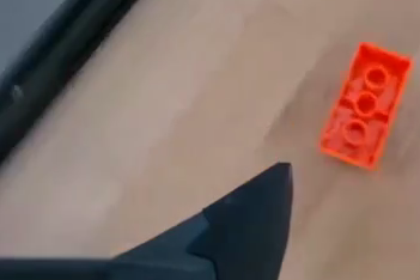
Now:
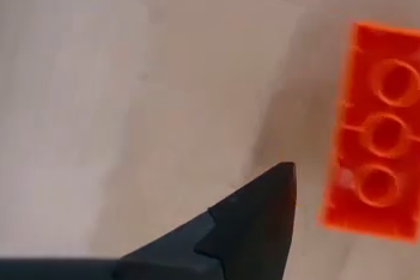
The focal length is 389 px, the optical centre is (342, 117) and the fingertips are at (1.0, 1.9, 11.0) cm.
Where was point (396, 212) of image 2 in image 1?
[361, 150]
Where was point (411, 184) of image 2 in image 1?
[372, 135]
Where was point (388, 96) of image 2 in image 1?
[370, 83]
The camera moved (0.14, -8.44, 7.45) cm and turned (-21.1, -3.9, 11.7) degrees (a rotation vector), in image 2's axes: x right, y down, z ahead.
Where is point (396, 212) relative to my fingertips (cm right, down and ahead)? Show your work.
Match in image 1: (361, 150)
Lens distortion: small
Without the rotation = (361, 150) rotated by (21.1, 3.9, -11.7) degrees = (380, -3)
Disparity in y = -3 − 212 = -215 px
Pixels from centre = -3 − 117 = -120 px
Depth = (focal length × move down − pixels from centre × move ahead) / disparity = (389 × (-8.44) − (-120) × 7.45) / (-215) = (-3283.16 − (-894)) / (-215) = -2389.16 / (-215) = 11.1 cm
Right of the camera = (x − centre x) × depth / focal length = (396 − 342) × 11.1 / 389 = 1.5 cm
Down from the camera = (y − centre y) × depth / focal length = (212 − 117) × 11.1 / 389 = 2.7 cm
Offset = (right, down, depth) − fingertips = (1.5, 2.7, 11.1) − (1.0, 1.9, 11.0) = (0.5, 0.8, 0.1) cm
Would the fingertips close on that exact spot? yes
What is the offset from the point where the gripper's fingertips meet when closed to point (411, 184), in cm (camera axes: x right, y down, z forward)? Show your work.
Match in image 1: (372, 135)
Lens distortion: small
Without the rotation = (372, 135) rotated by (21.1, 3.9, -11.7) degrees = (389, -22)
Disparity in y = -22 − 184 = -206 px
Pixels from centre = -22 − 117 = -139 px
Depth = (focal length × move down − pixels from centre × move ahead) / disparity = (389 × (-8.44) − (-139) × 7.45) / (-206) = (-3283.16 − (-1035.55)) / (-206) = -2247.61 / (-206) = 10.9 cm
Right of the camera = (x − centre x) × depth / focal length = (411 − 342) × 10.9 / 389 = 1.9 cm
Down from the camera = (y − centre y) × depth / focal length = (184 − 117) × 10.9 / 389 = 1.9 cm
Offset = (right, down, depth) − fingertips = (1.9, 1.9, 10.9) − (1.0, 1.9, 11.0) = (0.9, 0.0, -0.1) cm
Would the fingertips close on that exact spot? yes
